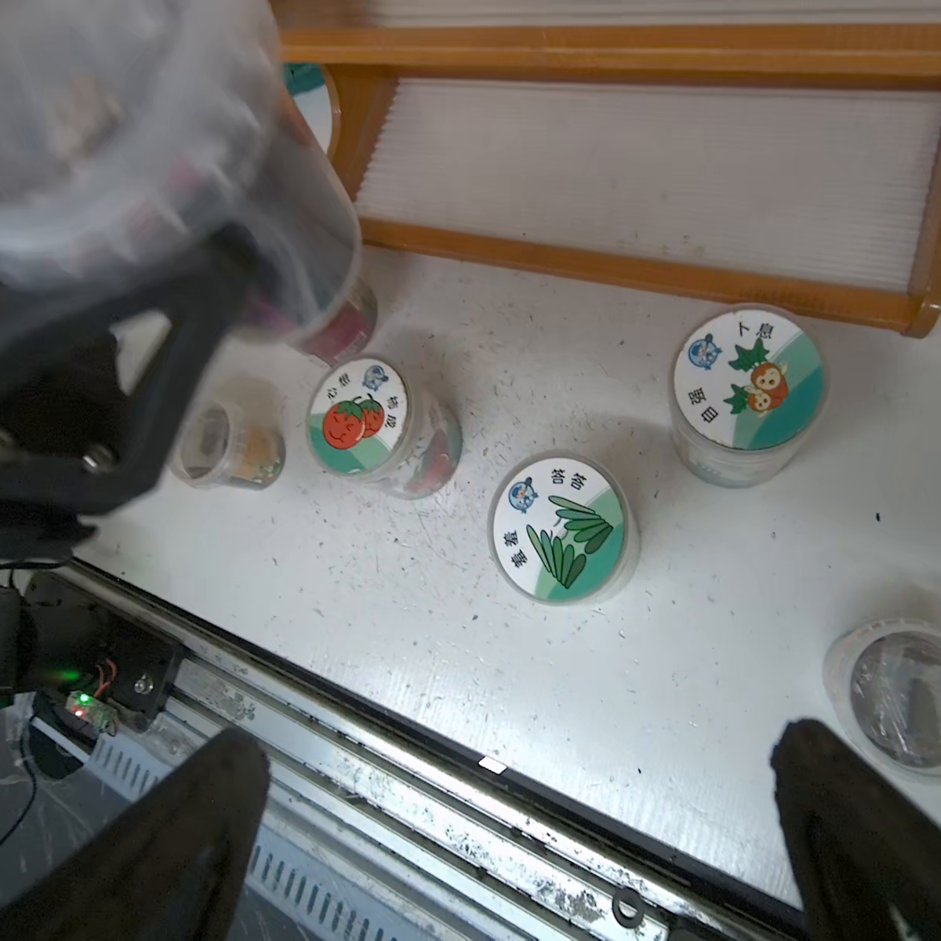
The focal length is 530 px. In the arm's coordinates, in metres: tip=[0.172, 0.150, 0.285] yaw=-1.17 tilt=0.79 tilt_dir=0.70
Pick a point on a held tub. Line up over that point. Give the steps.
Held tub: pixel (102, 147)
Going straight down, the gripper lands at: (629, 661)
Offset right in the picture ~ -0.059 m
Offset up in the picture ~ 0.094 m
Picture right, in the arm's axes = (cos(yaw), sin(yaw)) = (cos(-1.17), sin(-1.17)) = (0.390, -0.921)
Picture up, in the arm's axes = (-sin(yaw), cos(yaw)) = (0.921, 0.390)
Move = offset right * picture right + offset up * picture up = -0.059 * (0.390, -0.921) + 0.094 * (0.921, 0.390) = (0.064, 0.091) m
Goal = tip + move = (0.172, 0.150) + (0.064, 0.091) = (0.236, 0.241) m
Length of the move = sqrt(0.064**2 + 0.091**2) = 0.111 m
Already lined up (within 0.02 m)? 0.111 >= 0.02, so no
